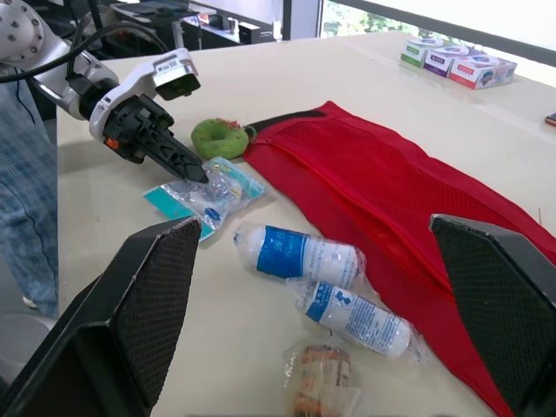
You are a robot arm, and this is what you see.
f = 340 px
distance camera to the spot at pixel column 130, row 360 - 6.1 cm.
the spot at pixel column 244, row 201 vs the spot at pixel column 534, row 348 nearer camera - The spot at pixel column 534, row 348.
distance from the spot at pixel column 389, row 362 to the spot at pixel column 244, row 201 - 18.5 cm.
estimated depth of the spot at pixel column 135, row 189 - 33.6 cm.
